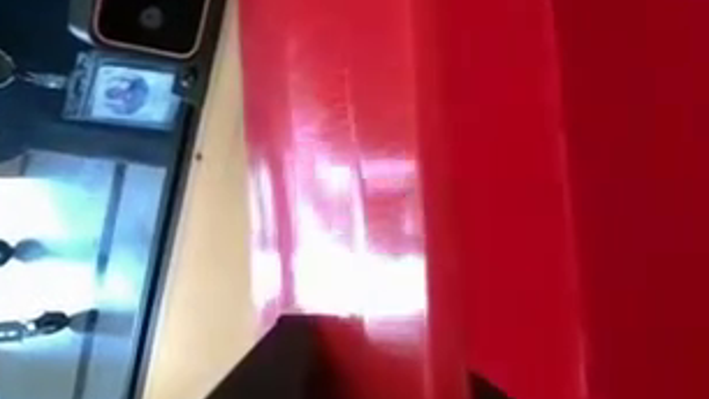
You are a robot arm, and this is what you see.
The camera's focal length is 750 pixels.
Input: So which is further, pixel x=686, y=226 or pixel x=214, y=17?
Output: pixel x=214, y=17
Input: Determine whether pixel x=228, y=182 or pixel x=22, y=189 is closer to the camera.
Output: pixel x=228, y=182
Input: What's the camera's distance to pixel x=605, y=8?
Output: 17.8 centimeters
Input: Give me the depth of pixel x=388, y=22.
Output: 7.8 centimeters
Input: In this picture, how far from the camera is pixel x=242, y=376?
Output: 8.2 centimeters
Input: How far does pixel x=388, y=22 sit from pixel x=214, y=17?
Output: 22.3 centimeters
